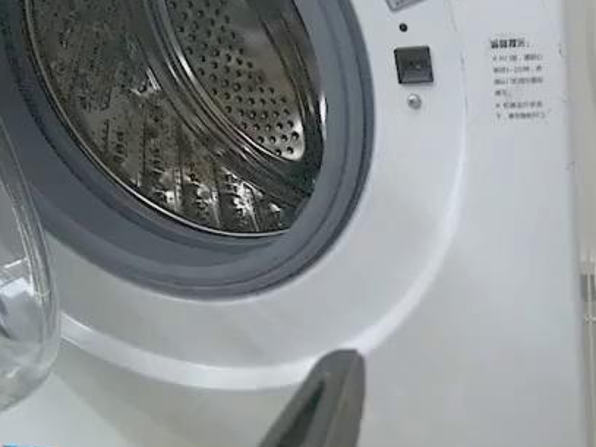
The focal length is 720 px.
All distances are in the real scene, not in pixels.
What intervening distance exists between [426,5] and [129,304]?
362 mm

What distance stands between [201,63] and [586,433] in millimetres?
662

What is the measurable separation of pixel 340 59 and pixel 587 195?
0.597 ft

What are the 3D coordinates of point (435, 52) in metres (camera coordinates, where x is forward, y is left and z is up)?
(0.444, -0.083, 0.104)

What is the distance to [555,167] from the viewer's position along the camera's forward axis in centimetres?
41.9

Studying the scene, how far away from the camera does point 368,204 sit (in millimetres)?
511

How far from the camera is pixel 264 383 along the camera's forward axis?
0.61 metres

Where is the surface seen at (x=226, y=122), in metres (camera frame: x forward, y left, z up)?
(0.981, 0.083, 0.125)

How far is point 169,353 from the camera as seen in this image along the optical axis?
65.6 cm

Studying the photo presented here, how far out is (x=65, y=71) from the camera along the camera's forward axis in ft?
2.34

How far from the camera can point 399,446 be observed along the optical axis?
1.876ft

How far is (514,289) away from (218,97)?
586 millimetres

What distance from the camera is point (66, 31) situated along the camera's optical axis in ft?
2.36

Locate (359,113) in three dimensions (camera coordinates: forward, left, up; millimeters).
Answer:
(483, -41, 71)

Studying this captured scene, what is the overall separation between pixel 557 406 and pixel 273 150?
22.06 inches

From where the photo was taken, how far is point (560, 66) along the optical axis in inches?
15.60

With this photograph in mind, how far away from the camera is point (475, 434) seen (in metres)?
0.53

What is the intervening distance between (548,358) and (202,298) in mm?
286
